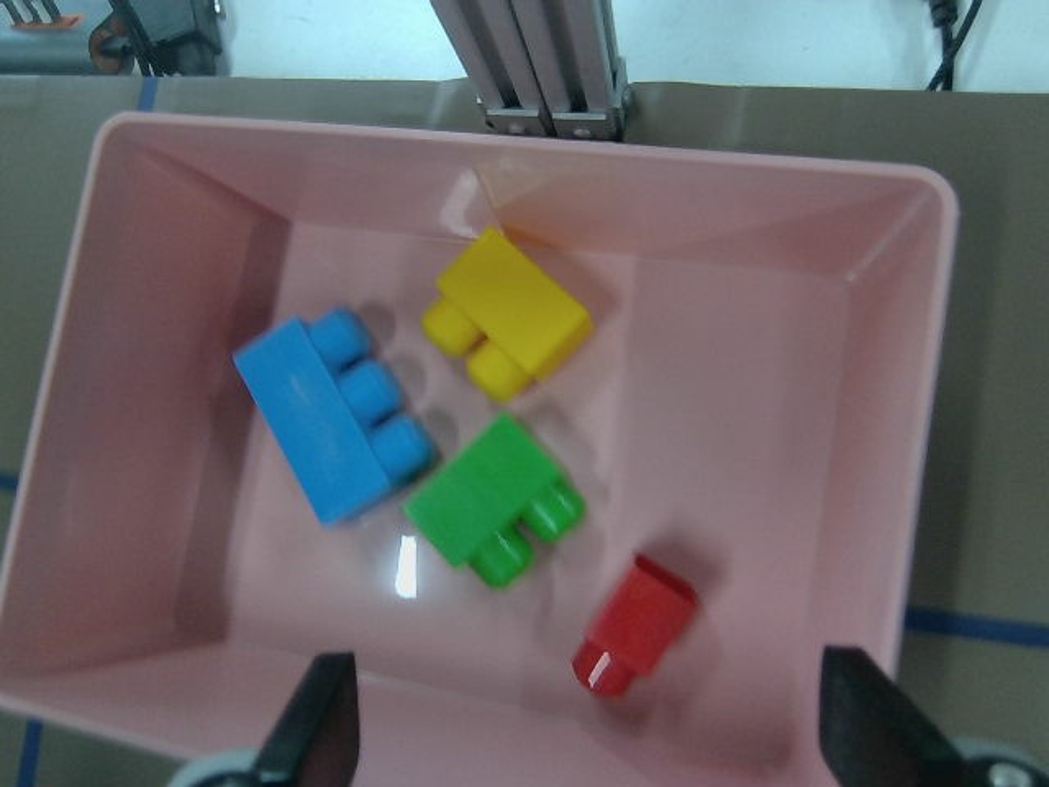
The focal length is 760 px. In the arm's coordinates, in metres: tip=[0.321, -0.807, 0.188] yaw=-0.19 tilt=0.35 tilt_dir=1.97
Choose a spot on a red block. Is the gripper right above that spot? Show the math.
Red block: pixel (649, 610)
Spot straight below the gripper: (638, 596)
Error right in the image ≈ 0.005 m
Error up in the image ≈ -0.005 m
Image right, in the arm's axes = (cos(yaw), sin(yaw)) = (cos(-0.19), sin(-0.19)) = (0.982, -0.189)
Image up, in the arm's axes = (-sin(yaw), cos(yaw)) = (0.189, 0.982)
Move = error right * image right + error up * image up = 0.005 * (0.982, -0.189) + (-0.005) * (0.189, 0.982) = (0.004, -0.006) m
Target = tip + move = (0.321, -0.807) + (0.004, -0.006) = (0.325, -0.813) m
Length of the move = sqrt(0.004^2 + (-0.006)^2) = 0.007 m
Lined up (within 0.02 m)? 0.007 < 0.02, so yes
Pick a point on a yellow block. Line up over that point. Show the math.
Yellow block: pixel (500, 304)
Spot straight below the gripper: (638, 596)
Error right in the image ≈ -0.052 m
Error up in the image ≈ 0.126 m
Image right, in the arm's axes = (cos(yaw), sin(yaw)) = (cos(-0.19), sin(-0.19)) = (0.982, -0.189)
Image up, in the arm's axes = (-sin(yaw), cos(yaw)) = (0.189, 0.982)
Move = error right * image right + error up * image up = -0.052 * (0.982, -0.189) + 0.126 * (0.189, 0.982) = (-0.027, 0.134) m
Target = tip + move = (0.321, -0.807) + (-0.027, 0.134) = (0.294, -0.673) m
Length of the move = sqrt((-0.027)^2 + 0.134^2) = 0.137 m
Already lined up (within 0.02 m)? 0.137 >= 0.02, so no
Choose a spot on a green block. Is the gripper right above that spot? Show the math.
Green block: pixel (504, 482)
Spot straight below the gripper: (638, 596)
Error right in the image ≈ -0.053 m
Error up in the image ≈ 0.049 m
Image right, in the arm's axes = (cos(yaw), sin(yaw)) = (cos(-0.19), sin(-0.19)) = (0.982, -0.189)
Image up, in the arm's axes = (-sin(yaw), cos(yaw)) = (0.189, 0.982)
Move = error right * image right + error up * image up = -0.053 * (0.982, -0.189) + 0.049 * (0.189, 0.982) = (-0.043, 0.058) m
Target = tip + move = (0.321, -0.807) + (-0.043, 0.058) = (0.278, -0.749) m
Length of the move = sqrt((-0.043)^2 + 0.058^2) = 0.072 m
Lined up (within 0.02 m)? 0.072 >= 0.02, so no
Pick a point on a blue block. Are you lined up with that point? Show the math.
Blue block: pixel (330, 402)
Spot straight below the gripper: (638, 596)
Error right in the image ≈ -0.132 m
Error up in the image ≈ 0.088 m
Image right, in the arm's axes = (cos(yaw), sin(yaw)) = (cos(-0.19), sin(-0.19)) = (0.982, -0.189)
Image up, in the arm's axes = (-sin(yaw), cos(yaw)) = (0.189, 0.982)
Move = error right * image right + error up * image up = -0.132 * (0.982, -0.189) + 0.088 * (0.189, 0.982) = (-0.113, 0.111) m
Target = tip + move = (0.321, -0.807) + (-0.113, 0.111) = (0.208, -0.696) m
Length of the move = sqrt((-0.113)^2 + 0.111^2) = 0.158 m
Lined up (within 0.02 m)? 0.158 >= 0.02, so no
